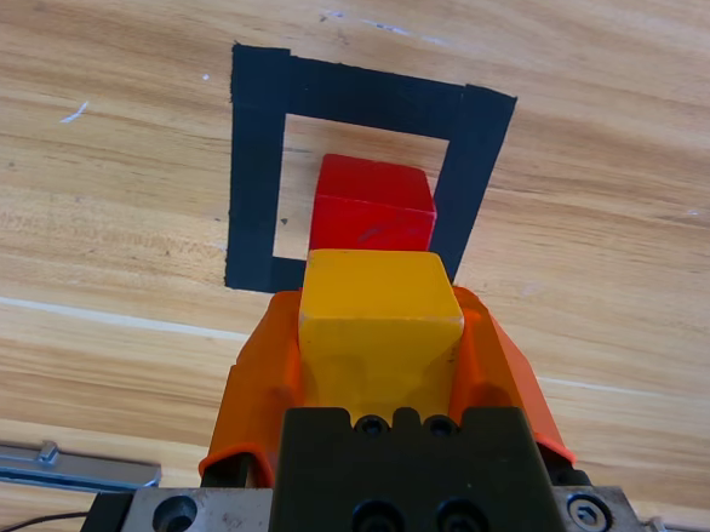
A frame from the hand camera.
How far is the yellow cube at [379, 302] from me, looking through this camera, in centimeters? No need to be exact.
12 centimeters
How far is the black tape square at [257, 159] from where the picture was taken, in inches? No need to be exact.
7 inches
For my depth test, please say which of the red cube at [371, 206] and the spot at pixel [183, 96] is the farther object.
The spot at pixel [183, 96]
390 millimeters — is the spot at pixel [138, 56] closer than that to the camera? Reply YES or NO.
YES
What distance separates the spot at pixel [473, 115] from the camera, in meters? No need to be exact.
0.18 meters
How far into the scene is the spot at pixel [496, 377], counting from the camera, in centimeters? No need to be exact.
10 centimeters
